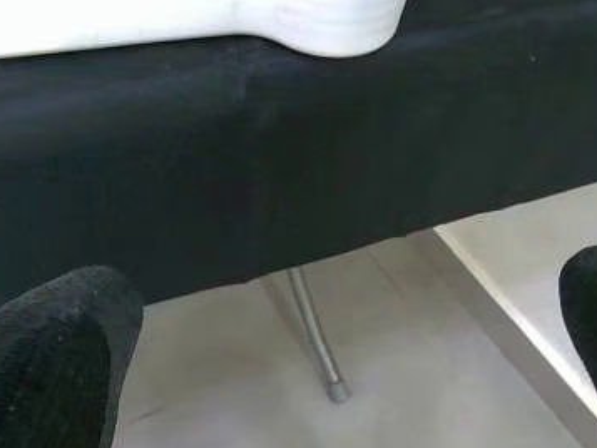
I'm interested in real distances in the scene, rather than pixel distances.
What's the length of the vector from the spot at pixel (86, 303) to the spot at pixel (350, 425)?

934 mm

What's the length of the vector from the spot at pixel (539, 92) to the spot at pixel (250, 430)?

744 mm

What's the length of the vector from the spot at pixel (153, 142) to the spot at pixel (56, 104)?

35 mm

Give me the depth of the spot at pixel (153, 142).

239 mm

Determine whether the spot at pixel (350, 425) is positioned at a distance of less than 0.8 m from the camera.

no

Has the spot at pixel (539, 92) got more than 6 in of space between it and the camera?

yes

